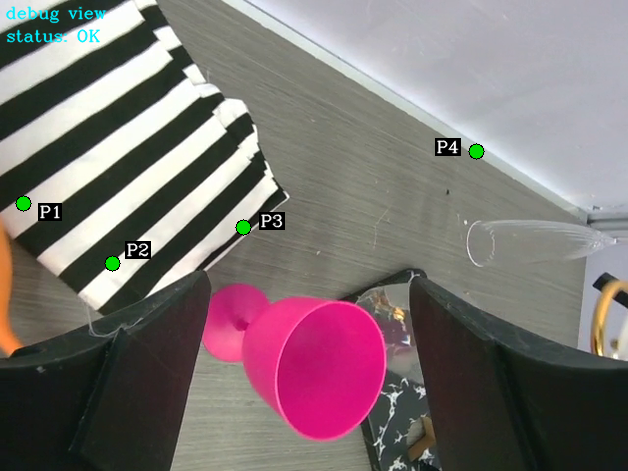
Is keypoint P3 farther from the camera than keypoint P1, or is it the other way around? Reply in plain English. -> Keypoint P3 is deeper.
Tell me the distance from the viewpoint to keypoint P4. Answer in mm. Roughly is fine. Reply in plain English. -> Its depth is about 583 mm.
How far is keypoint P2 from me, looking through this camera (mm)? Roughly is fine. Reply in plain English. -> That's 303 mm.
